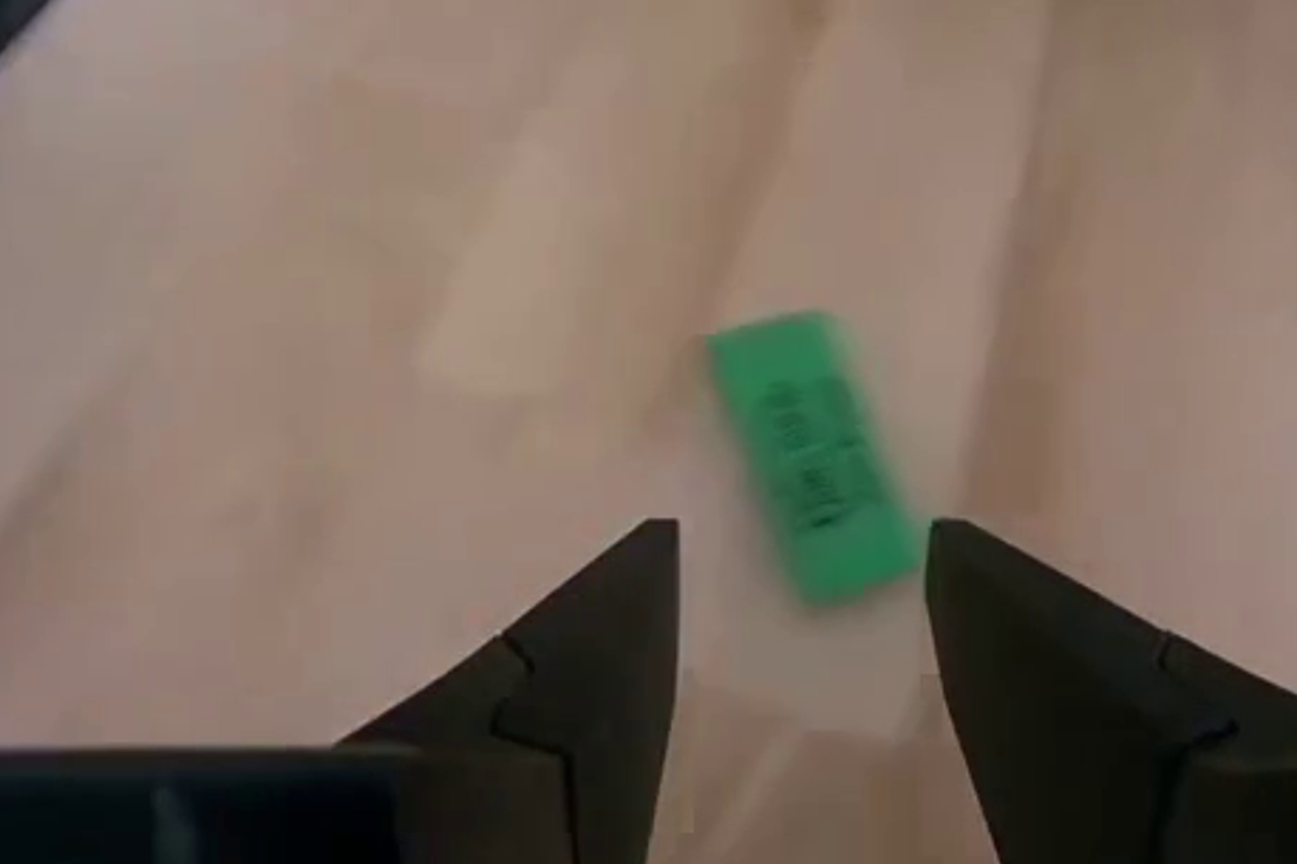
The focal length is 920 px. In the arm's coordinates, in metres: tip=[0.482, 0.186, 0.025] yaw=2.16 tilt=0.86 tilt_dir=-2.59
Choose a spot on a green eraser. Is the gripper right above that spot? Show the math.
Green eraser: pixel (808, 451)
Where the gripper would land: (797, 623)
Gap right in the picture ≈ 0.002 m
Gap up in the picture ≈ 0.026 m
Picture right, in the arm's axes = (cos(yaw), sin(yaw)) = (cos(2.16), sin(2.16)) = (-0.556, 0.831)
Picture up, in the arm's axes = (-sin(yaw), cos(yaw)) = (-0.831, -0.556)
Move = gap right × picture right + gap up × picture up = 0.002 × (-0.556, 0.831) + 0.026 × (-0.831, -0.556) = (-0.023, -0.013) m
Goal = tip + move = (0.482, 0.186) + (-0.023, -0.013) = (0.459, 0.173) m
Length of the move = √((-0.023)² + (-0.013)²) = 0.026 m
Lined up (within 0.02 m)? 0.026 ≥ 0.02, so no
